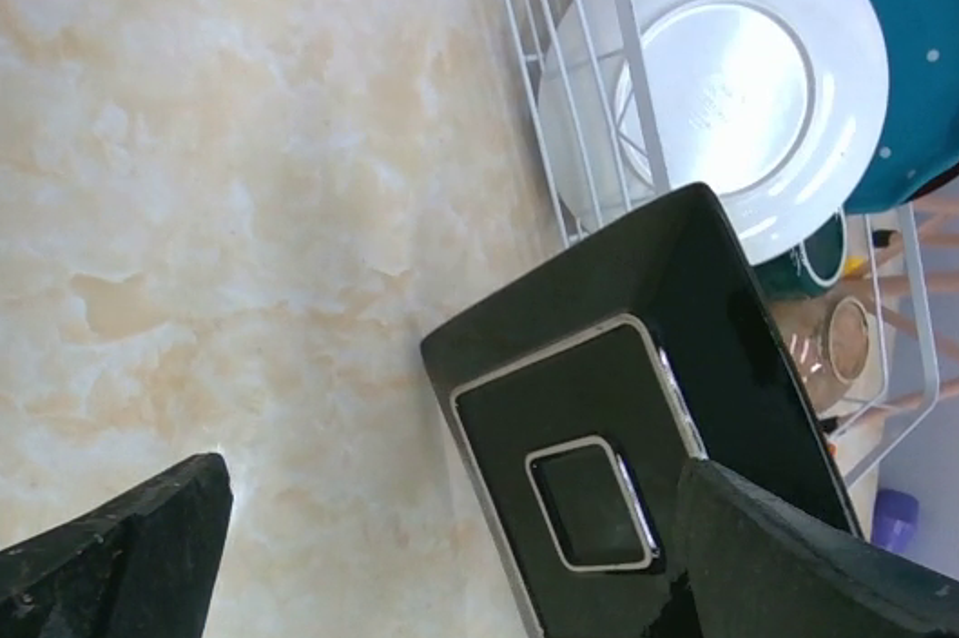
to reach the white plate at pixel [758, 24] do the jaws go right? Format: JSON

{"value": true}

How far off is the white plate from whoever took this picture, in cm? Format: JSON

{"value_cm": 42.5}

